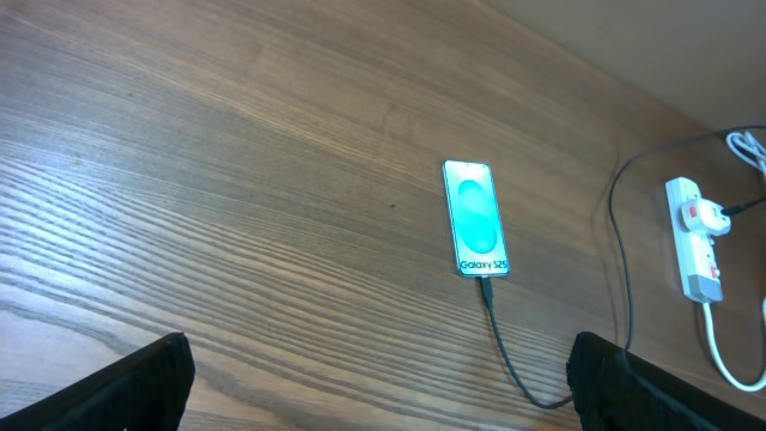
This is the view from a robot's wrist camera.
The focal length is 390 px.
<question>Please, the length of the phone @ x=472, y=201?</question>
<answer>14.3 cm</answer>
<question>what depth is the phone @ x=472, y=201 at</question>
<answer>47.6 cm</answer>
